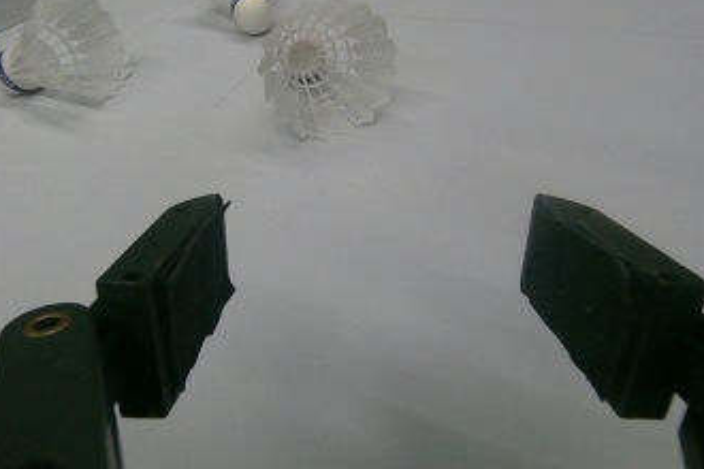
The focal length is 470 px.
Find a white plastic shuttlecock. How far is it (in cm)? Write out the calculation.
Location: (327, 69)
Opposite edges: (265, 88), (394, 43)
Size in pixels = sqrt((394 - 265)^2 + (88 - 43)^2) = 137 px
Actual size ≈ 6.4 cm
Depth = focal length * actual size / size in pixels = 470 * 6.4 / 137 = 22.0 cm
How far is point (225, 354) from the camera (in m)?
0.145
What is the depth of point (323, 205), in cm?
19.0
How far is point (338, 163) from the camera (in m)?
0.209
